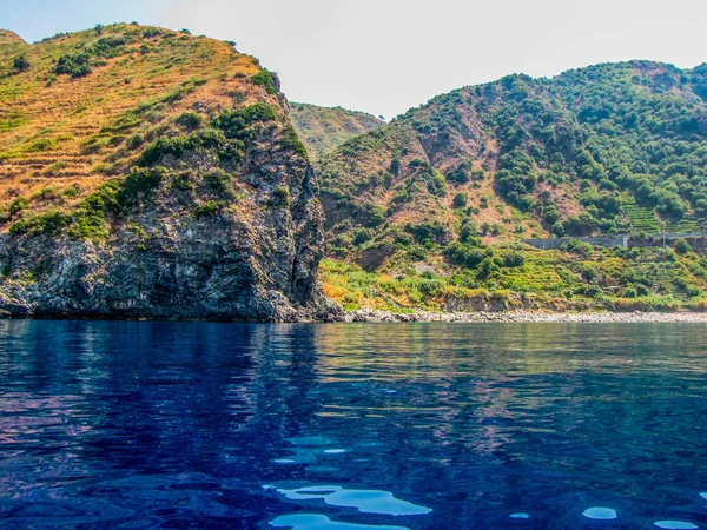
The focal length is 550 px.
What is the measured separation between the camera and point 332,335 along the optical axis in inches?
1657

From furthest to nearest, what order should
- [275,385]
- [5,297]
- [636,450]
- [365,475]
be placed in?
[5,297] > [275,385] > [636,450] > [365,475]

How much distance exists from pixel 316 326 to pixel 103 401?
138ft

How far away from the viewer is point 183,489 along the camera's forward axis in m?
7.05

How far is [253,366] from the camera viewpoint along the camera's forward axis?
67.6 feet

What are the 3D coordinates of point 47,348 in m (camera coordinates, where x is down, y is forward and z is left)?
(3.97, 26.31, 14.62)

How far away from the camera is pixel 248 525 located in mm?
5988

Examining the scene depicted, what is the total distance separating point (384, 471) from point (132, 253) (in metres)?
60.0

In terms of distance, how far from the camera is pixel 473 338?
133 ft

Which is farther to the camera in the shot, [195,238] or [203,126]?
[203,126]

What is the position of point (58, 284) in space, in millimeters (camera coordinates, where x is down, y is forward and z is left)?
(2085, 59031, 31656)

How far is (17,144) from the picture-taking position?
78125mm

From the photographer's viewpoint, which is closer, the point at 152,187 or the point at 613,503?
the point at 613,503

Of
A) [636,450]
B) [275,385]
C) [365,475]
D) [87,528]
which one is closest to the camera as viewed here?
[87,528]

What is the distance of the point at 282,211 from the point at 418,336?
3318 cm

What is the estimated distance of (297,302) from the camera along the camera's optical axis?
70250 mm

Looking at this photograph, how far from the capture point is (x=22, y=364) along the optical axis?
65.4 ft

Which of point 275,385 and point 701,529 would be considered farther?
point 275,385

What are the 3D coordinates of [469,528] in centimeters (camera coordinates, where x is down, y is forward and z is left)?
(286, 598, -126)

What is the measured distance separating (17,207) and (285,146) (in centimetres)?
3332

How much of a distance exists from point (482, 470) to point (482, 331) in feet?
149

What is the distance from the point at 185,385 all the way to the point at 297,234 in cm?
5706

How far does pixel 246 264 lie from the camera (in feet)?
210
